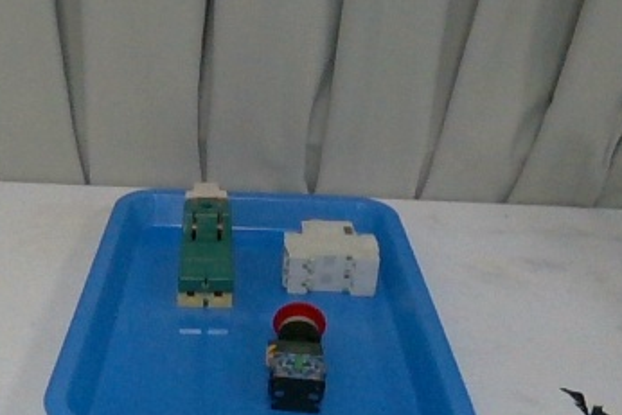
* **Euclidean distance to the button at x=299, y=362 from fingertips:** 37 cm
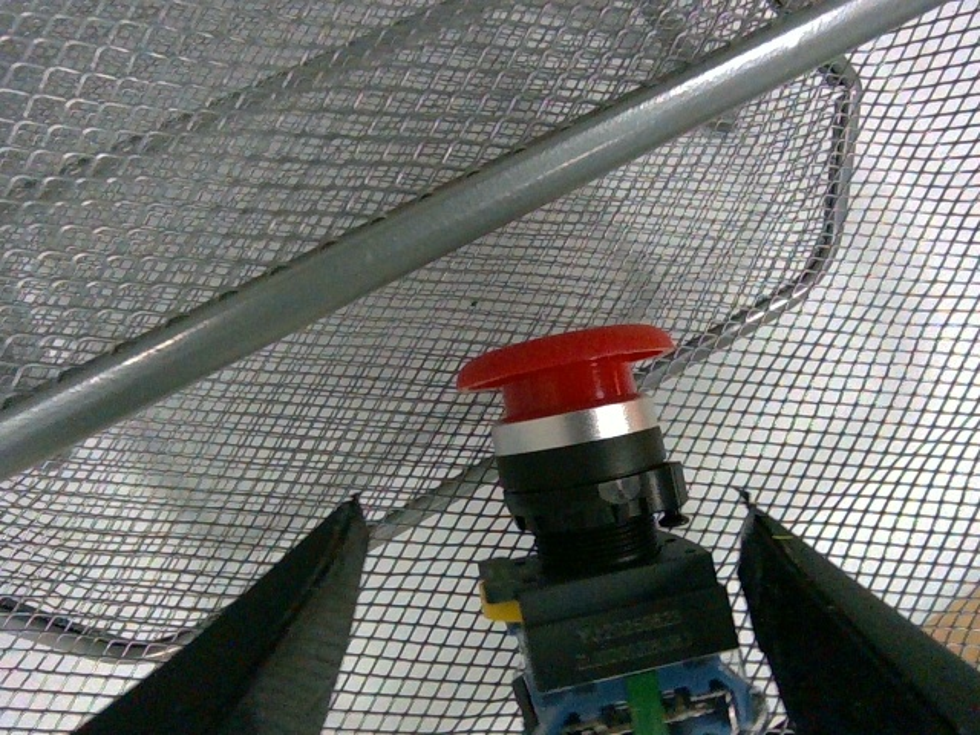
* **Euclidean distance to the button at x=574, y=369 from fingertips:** 2 cm
